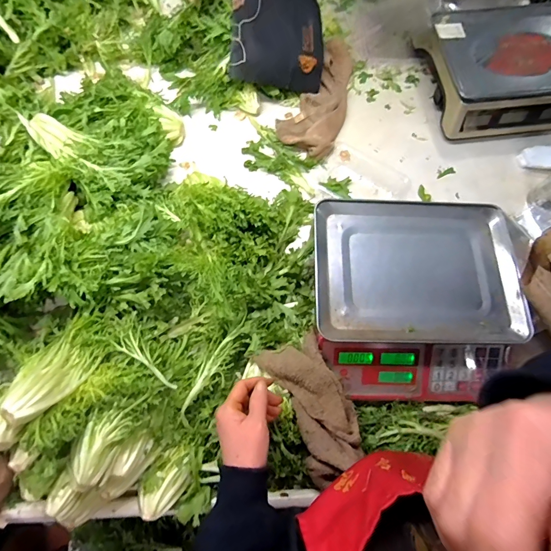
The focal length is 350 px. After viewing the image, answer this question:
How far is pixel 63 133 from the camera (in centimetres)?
63.5

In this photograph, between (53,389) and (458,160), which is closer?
(53,389)

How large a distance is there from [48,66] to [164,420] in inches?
32.03

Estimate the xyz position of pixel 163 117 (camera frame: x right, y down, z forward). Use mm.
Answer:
(-227, -320, 703)

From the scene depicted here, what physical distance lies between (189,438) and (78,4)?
93.2cm

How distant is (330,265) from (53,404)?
426 mm

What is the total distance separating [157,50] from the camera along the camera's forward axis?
2.628 ft

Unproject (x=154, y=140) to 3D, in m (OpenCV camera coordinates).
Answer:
(-0.237, -0.264, 0.680)

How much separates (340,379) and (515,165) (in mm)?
621

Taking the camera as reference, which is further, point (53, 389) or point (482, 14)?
point (482, 14)

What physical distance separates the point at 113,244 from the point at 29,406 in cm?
24.8

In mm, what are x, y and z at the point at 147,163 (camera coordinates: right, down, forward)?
(-241, -211, 657)

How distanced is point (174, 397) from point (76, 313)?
0.218m

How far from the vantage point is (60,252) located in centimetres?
55.0

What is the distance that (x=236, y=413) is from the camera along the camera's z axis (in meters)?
0.420

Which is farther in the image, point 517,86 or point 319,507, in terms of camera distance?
point 517,86

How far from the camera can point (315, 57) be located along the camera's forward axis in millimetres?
756

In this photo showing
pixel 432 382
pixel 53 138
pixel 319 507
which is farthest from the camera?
pixel 53 138

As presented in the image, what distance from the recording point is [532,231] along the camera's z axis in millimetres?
674

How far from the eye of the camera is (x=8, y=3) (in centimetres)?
70.6

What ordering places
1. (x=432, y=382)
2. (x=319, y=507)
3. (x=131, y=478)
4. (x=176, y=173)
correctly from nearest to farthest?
(x=319, y=507)
(x=131, y=478)
(x=432, y=382)
(x=176, y=173)

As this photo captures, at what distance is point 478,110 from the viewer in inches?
27.72

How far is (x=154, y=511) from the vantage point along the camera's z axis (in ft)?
1.554
